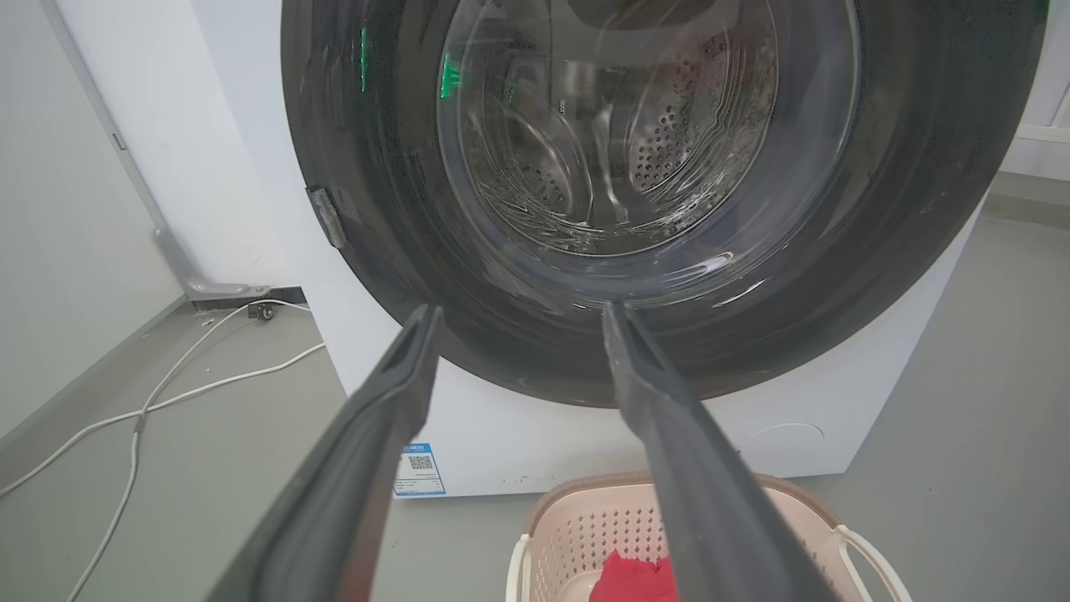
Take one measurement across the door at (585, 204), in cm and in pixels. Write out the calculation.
Actual size ≈ 48.9 cm
Edge pixels: (312, 204), (977, 204)
Size in pixels = 977 - 312 = 665 px
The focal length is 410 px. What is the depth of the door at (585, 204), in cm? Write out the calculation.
Depth = focal length · actual size / size in pixels = 410 · 48.9 / 665 = 30.1 cm
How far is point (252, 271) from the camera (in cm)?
104.1
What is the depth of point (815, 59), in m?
0.299
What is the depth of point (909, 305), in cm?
38.4
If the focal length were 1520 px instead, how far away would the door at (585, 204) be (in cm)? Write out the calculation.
Depth = focal length · actual size / size in pixels = 1520 · 48.9 / 665 = 111.8 cm
